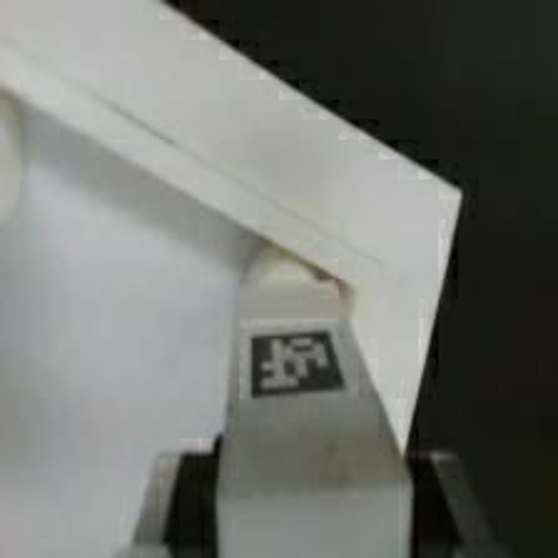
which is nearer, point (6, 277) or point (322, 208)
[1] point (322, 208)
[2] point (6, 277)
1
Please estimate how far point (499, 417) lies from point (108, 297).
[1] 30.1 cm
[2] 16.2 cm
2
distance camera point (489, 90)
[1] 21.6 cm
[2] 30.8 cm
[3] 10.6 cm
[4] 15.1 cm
4
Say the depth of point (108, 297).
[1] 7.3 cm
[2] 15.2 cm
2
